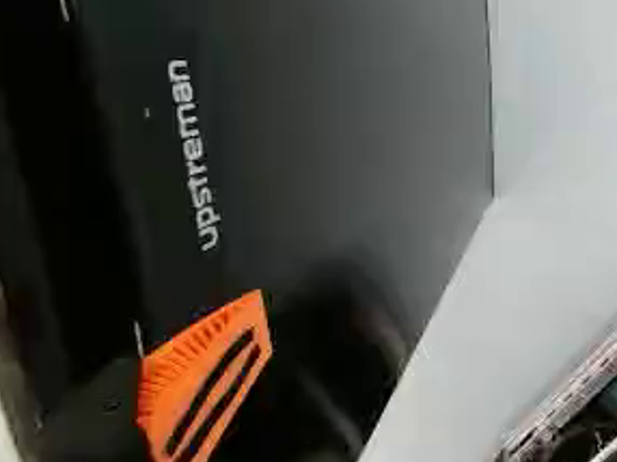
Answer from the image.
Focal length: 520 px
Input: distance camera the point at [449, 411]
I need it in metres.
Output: 1.064 m.
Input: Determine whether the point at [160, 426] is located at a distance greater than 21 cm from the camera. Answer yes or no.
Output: No.
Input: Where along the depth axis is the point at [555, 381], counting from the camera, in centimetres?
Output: 94.6 cm.
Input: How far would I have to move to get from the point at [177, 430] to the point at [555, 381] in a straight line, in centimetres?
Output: 97.5 cm.
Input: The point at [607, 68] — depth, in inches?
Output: 28.7 in.
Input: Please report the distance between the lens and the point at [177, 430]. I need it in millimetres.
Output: 148 mm.
